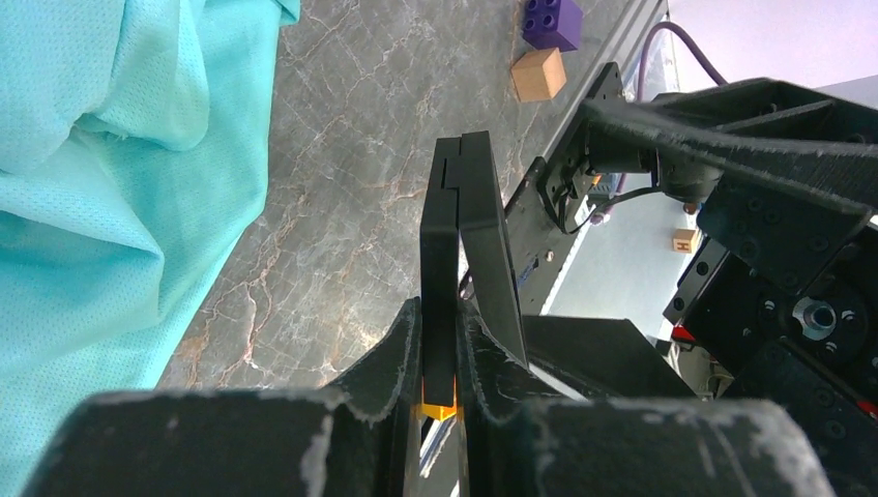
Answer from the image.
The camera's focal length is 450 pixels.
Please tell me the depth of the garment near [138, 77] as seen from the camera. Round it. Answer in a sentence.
The camera is 14 cm from the garment.

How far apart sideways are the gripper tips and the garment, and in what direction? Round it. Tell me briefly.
Probably 9 cm left.

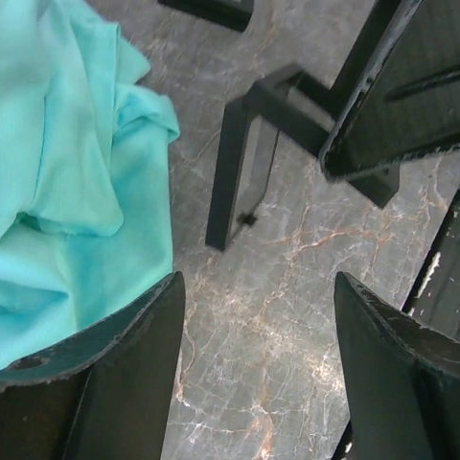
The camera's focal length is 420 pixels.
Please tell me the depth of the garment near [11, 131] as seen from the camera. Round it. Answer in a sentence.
The camera is 19 cm from the garment.

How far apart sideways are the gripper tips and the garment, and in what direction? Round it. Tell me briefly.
Probably 11 cm left.

